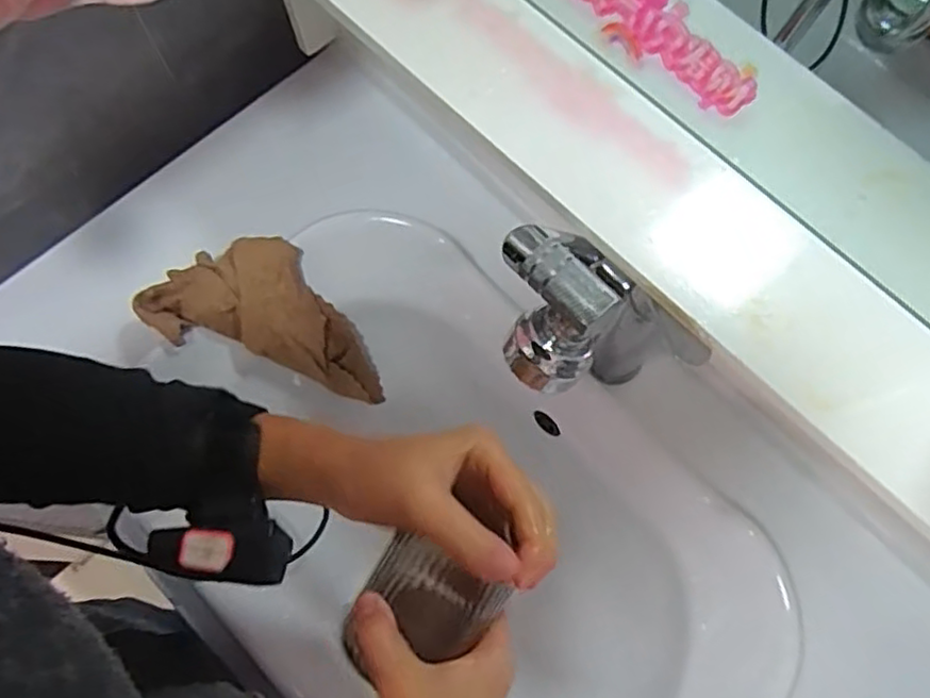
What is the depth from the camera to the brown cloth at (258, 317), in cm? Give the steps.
Edges: (132, 301), (379, 376)
Actual size across the view: about 24.4 cm
Size in pixels = sqrt((379 - 132)^2 + (376 - 301)^2) = 258 px
Focal length: about 690 px
Depth = focal length * actual size / size in pixels = 690 * 24.4 / 258 = 65.3 cm
